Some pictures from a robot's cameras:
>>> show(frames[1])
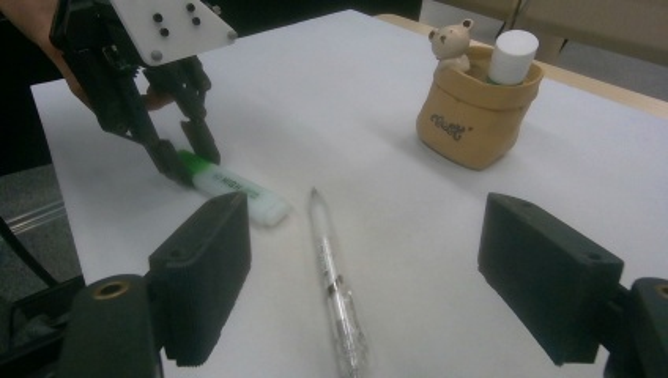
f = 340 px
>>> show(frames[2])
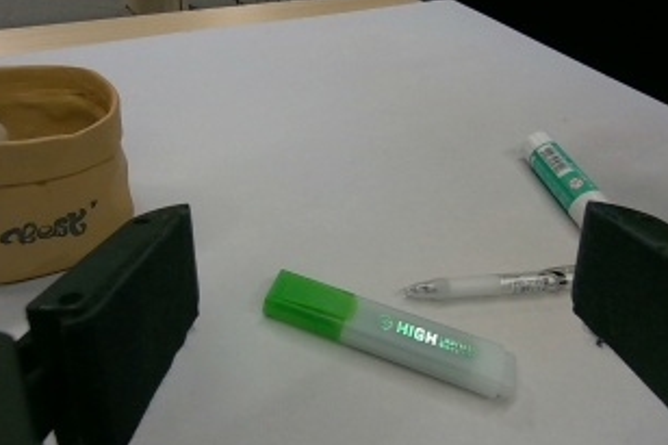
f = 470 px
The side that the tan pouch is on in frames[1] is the right.
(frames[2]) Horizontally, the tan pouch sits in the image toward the left.
